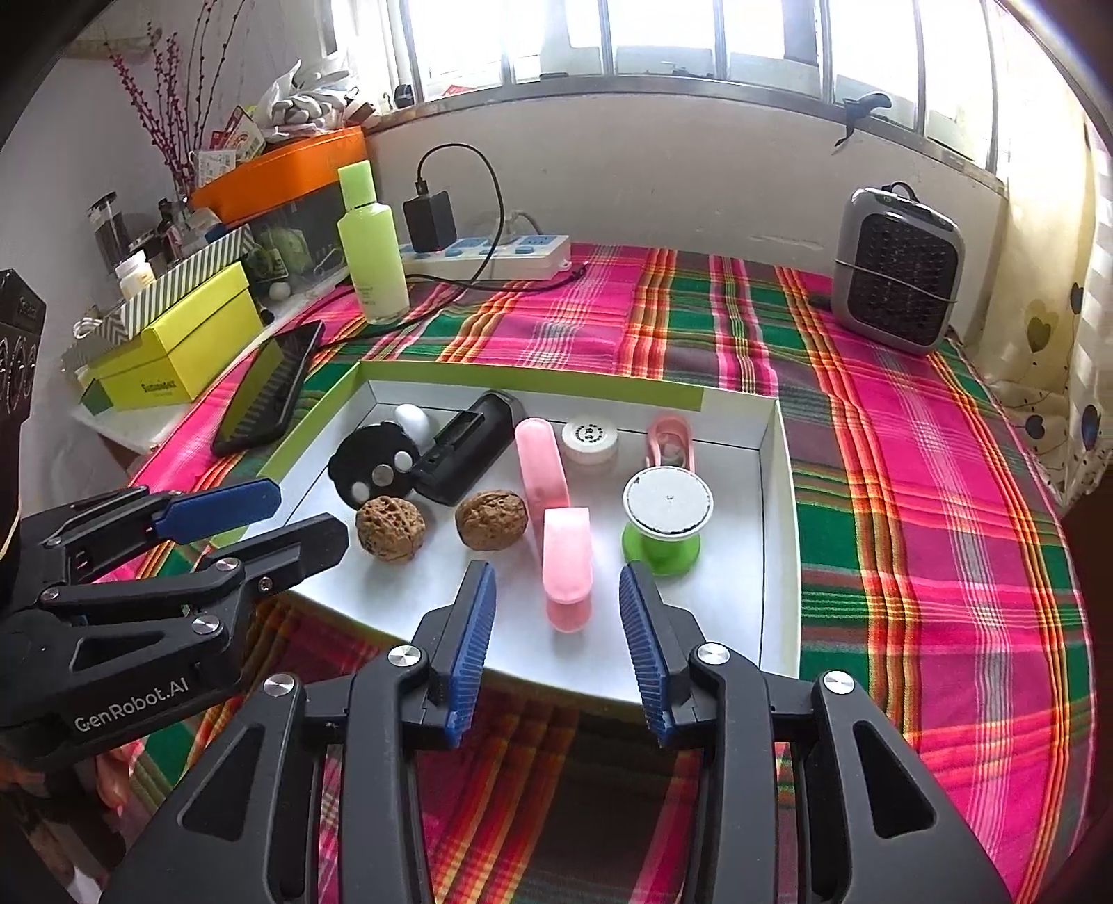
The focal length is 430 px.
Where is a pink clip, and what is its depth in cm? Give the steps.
Pixel: (666, 431)
Edge pixels: (647, 443), (693, 443)
Size in pixels = 693 − 647 = 46 px
Real size ≈ 2.2 cm
Distance from the camera = focal length × real size ÷ size in pixels = 430 × 2.2 ÷ 46 = 20.6 cm
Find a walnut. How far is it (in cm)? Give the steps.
Pixel: (492, 519)
Edge pixels: (455, 520), (527, 520)
Size in pixels = 527 − 455 = 72 px
Real size ≈ 2.9 cm
Distance from the camera = focal length × real size ÷ size in pixels = 430 × 2.9 ÷ 72 = 17.3 cm
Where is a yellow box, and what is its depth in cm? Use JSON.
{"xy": [226, 312], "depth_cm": 35.5}
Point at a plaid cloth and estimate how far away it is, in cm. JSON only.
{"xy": [894, 582], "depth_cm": 14.6}
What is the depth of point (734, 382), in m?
0.25
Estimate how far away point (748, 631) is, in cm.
14.5
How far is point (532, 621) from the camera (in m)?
0.16
